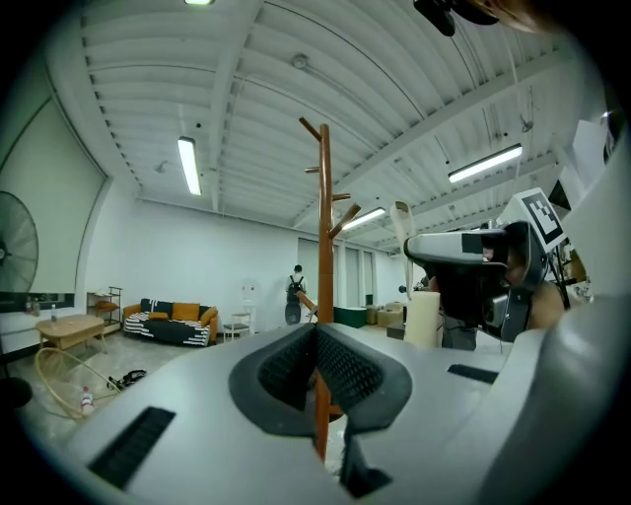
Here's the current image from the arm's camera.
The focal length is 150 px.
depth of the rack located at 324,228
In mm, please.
Roughly 431 millimetres
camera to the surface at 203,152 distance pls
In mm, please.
Roughly 2188 millimetres
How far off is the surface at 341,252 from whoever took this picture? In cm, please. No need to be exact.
Roughly 654 centimetres
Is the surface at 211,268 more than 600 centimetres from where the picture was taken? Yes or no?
No
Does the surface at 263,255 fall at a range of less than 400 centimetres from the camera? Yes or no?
No
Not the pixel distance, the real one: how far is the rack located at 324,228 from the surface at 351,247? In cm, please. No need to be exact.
Roughly 653 centimetres
